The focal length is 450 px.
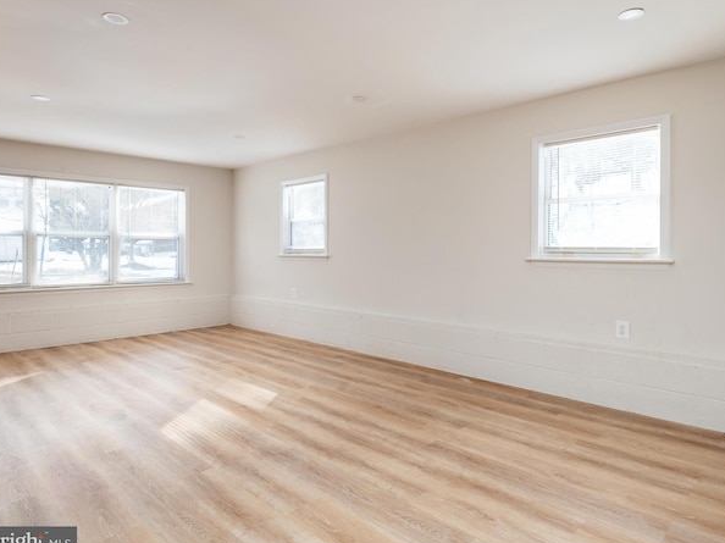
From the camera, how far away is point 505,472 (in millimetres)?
2482

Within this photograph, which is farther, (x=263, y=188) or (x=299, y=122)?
(x=263, y=188)

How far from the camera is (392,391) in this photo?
155 inches

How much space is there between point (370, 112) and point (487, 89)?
116 centimetres

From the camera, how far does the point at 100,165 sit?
6.07m

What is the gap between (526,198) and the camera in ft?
13.0

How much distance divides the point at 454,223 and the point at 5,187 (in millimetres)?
5246

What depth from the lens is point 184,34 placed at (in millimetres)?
2755

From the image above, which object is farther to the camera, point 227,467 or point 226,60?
point 226,60

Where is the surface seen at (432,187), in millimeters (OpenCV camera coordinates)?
(734, -878, 4683)

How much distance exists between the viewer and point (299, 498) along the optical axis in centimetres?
224

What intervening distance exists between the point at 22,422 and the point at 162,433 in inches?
42.2

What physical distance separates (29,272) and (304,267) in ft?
10.9

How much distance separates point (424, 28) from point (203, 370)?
145 inches

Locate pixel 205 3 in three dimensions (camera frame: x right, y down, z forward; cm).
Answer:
(-84, -143, 241)

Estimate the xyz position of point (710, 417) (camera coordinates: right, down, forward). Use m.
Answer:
(2.39, 1.00, 3.06)

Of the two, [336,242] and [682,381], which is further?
[336,242]

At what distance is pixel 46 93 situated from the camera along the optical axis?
12.4 feet

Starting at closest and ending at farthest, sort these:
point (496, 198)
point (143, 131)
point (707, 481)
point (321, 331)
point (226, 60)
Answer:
point (707, 481)
point (226, 60)
point (496, 198)
point (143, 131)
point (321, 331)

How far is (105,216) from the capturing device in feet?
20.4

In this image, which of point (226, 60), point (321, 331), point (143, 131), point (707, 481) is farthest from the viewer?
point (321, 331)

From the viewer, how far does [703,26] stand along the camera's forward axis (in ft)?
8.45

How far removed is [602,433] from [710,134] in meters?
2.19
